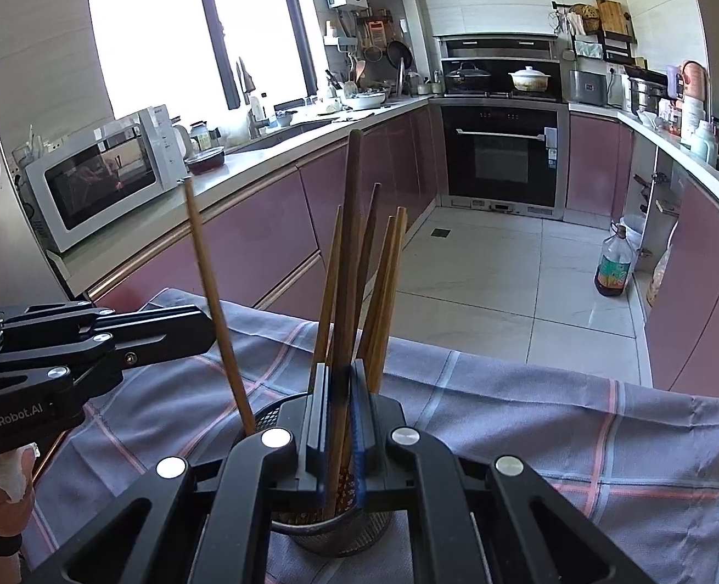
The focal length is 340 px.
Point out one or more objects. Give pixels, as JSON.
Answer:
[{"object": "mesh holder", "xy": [335, 531]}, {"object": "light wooden chopstick", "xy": [216, 307]}]

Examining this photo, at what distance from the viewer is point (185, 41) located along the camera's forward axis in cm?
110.1

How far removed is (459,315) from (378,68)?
6.426 feet

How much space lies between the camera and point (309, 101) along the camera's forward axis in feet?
6.327

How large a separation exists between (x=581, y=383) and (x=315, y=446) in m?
0.276

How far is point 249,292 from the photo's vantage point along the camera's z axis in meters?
0.906

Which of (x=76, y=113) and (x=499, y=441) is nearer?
(x=499, y=441)

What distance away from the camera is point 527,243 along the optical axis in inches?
71.00

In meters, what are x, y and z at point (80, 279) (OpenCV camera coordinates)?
(-0.531, -0.023, 0.483)

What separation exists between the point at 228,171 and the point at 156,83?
80.0 cm

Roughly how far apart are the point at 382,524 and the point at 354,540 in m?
0.023

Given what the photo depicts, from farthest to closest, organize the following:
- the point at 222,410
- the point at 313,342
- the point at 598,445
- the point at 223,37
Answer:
1. the point at 223,37
2. the point at 313,342
3. the point at 222,410
4. the point at 598,445

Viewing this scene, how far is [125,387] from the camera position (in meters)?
0.333

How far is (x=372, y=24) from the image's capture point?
1.974 meters

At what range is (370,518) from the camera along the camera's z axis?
162 millimetres

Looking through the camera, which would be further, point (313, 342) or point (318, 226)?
point (318, 226)

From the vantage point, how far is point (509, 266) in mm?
1655

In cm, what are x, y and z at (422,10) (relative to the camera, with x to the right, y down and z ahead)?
(52.9, -214.5, 187.9)
